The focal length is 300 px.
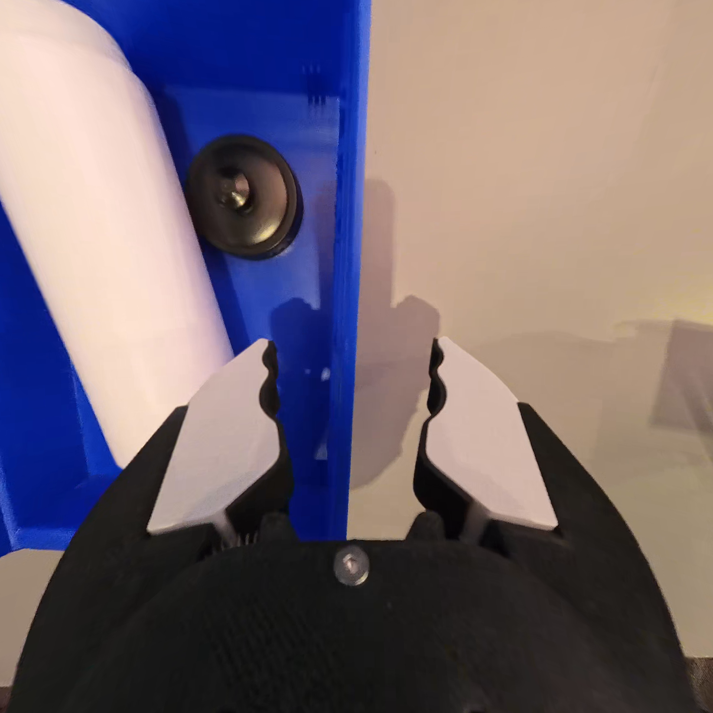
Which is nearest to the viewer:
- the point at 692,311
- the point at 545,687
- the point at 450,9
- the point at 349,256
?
the point at 545,687

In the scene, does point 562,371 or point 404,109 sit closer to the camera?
point 404,109

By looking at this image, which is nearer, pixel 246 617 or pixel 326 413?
pixel 246 617

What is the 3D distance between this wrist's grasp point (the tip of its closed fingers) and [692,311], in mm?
240

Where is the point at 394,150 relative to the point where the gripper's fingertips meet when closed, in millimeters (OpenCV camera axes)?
(25, -121, 39)

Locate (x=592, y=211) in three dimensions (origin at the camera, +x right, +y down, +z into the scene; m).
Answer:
(0.151, -0.093, 0.192)

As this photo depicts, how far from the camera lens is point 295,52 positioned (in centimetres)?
14.5

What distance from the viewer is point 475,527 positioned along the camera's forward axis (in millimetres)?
64

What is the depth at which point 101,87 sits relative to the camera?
0.13m

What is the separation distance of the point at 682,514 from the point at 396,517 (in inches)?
9.20

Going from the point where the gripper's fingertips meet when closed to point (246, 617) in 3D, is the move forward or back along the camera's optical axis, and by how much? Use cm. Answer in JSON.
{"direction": "back", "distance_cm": 10.1}

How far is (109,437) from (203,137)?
0.18 metres

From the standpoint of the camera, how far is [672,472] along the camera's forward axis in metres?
0.23

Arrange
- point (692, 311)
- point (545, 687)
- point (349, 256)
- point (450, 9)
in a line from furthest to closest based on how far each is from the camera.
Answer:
1. point (692, 311)
2. point (450, 9)
3. point (349, 256)
4. point (545, 687)

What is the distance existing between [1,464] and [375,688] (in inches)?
9.84

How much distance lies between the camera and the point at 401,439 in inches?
8.95

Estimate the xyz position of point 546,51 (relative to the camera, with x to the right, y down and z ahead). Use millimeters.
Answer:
(110, -177, 173)

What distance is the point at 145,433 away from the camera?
152 mm

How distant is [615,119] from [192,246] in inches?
10.18

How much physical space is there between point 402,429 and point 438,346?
0.400ft

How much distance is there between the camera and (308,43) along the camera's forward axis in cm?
13.9

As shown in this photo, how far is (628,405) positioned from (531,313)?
4.10 inches

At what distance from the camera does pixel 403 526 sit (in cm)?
24.4

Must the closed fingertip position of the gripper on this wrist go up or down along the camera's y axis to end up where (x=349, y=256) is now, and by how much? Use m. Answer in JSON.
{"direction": "up", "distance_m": 0.031}

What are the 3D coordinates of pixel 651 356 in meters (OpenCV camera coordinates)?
(0.209, 0.000, 0.212)

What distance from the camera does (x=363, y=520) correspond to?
0.24 metres

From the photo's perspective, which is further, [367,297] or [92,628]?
[367,297]
